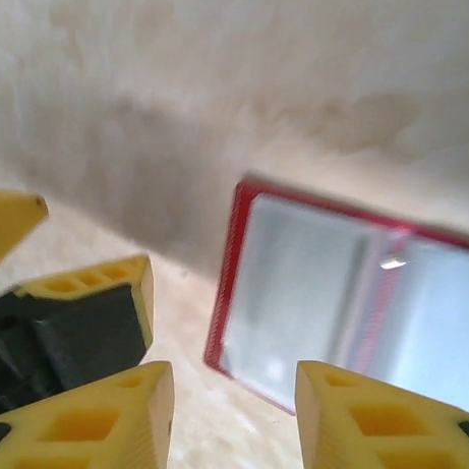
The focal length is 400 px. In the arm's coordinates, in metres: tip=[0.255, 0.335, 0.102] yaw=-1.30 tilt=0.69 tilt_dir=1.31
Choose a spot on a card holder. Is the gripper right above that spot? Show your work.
Card holder: pixel (385, 306)
Where the gripper would land: (364, 287)
Offset right in the picture ≈ 0.009 m
Offset up in the picture ≈ -0.008 m
Picture right, in the arm's axes = (cos(yaw), sin(yaw)) = (cos(-1.30), sin(-1.30)) = (0.267, -0.964)
Picture up, in the arm's axes = (-sin(yaw), cos(yaw)) = (0.964, 0.267)
Move = offset right · picture right + offset up · picture up = 0.009 · (0.267, -0.964) + (-0.008) · (0.964, 0.267) = (-0.005, -0.011) m
Target = tip + move = (0.255, 0.335) + (-0.005, -0.011) = (0.250, 0.324) m
Distance to move = √((-0.005)² + (-0.011)²) = 0.012 m
Lined up (within 0.02 m)? 0.012 < 0.02, so yes
